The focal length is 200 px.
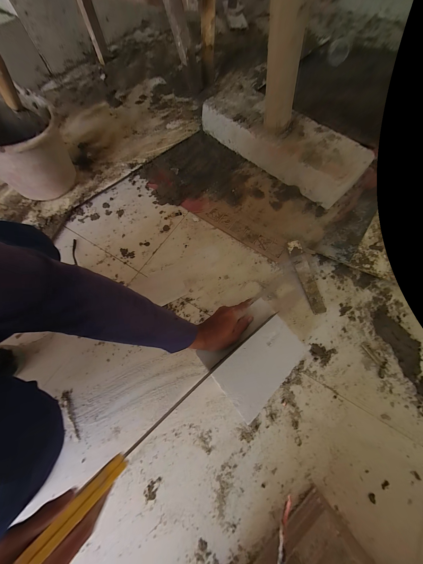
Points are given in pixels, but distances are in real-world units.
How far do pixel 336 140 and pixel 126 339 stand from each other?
0.828 m

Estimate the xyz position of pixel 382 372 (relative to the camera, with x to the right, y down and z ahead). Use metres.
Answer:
(0.403, 0.212, 0.459)

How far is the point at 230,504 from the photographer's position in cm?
38.1

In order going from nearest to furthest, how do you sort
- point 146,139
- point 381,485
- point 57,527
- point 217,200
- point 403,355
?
point 57,527, point 381,485, point 403,355, point 217,200, point 146,139

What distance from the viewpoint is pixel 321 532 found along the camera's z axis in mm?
333

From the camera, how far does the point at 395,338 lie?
478mm

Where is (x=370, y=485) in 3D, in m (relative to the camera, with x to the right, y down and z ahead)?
(0.314, 0.402, 0.386)

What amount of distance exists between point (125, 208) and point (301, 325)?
0.658 m

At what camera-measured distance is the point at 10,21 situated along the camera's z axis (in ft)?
2.641

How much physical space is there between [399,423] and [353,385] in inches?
4.11

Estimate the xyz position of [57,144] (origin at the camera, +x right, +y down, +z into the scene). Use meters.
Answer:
(-0.423, -0.379, 0.538)

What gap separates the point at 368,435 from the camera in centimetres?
41.8

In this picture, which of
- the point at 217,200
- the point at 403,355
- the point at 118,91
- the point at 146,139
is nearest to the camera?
the point at 403,355

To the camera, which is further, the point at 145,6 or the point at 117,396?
the point at 145,6

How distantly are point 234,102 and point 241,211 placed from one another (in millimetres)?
425

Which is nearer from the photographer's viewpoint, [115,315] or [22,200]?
[115,315]

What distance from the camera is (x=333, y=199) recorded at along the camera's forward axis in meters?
0.614

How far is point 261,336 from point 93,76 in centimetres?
139.2

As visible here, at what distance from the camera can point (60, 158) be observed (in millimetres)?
574

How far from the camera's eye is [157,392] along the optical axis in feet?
1.501

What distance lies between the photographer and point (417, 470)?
39.2 cm

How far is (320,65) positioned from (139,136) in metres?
0.940
